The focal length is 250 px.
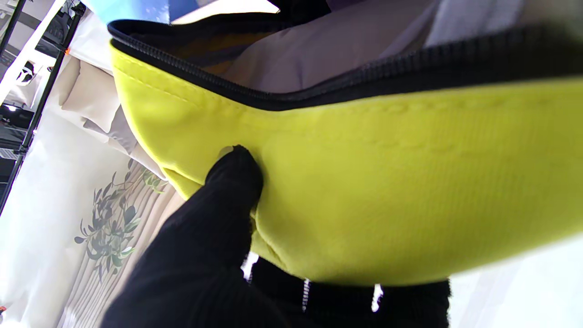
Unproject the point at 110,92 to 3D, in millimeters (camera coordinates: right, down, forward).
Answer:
(-567, -257, 832)

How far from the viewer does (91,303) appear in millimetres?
692

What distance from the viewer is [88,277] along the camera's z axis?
0.707 metres

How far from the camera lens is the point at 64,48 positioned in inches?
35.30

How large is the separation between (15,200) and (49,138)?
23.7cm

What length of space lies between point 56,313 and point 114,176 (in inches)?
16.85

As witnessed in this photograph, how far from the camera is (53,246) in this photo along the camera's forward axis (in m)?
0.755

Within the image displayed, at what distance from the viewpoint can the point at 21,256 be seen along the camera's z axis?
774 millimetres

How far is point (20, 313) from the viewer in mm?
737

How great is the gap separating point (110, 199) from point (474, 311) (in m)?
0.916

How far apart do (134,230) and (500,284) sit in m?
0.841

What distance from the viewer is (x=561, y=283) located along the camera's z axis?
40.7 centimetres

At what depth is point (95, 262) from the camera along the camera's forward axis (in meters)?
0.710

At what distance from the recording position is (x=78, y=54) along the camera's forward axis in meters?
0.866

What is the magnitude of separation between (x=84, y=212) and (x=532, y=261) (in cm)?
109.1

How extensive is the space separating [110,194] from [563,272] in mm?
1048

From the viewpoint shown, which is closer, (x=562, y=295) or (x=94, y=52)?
(x=562, y=295)

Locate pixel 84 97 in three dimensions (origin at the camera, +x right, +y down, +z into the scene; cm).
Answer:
(-66.9, -24.6, 84.9)

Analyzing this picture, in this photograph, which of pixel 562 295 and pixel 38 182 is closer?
pixel 562 295

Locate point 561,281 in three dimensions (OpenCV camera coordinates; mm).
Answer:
(477, 189, 408)

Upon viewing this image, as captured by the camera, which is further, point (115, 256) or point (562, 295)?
point (115, 256)
